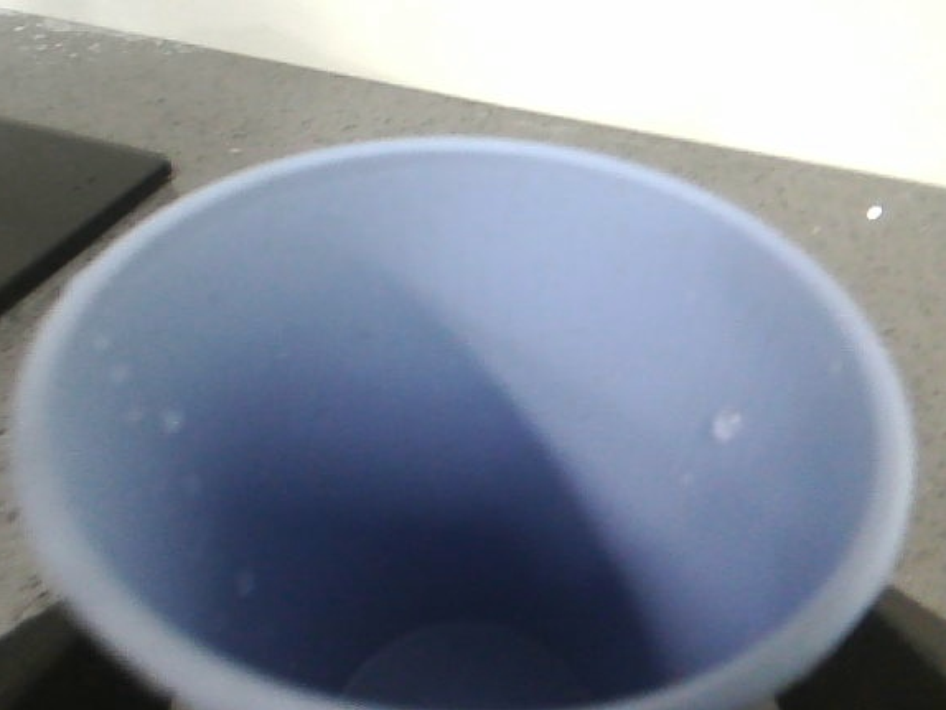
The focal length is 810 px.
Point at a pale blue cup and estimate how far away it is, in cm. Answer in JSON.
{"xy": [454, 447], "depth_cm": 13.4}
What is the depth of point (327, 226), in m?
0.107
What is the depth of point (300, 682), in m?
0.140
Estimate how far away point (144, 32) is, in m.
0.398
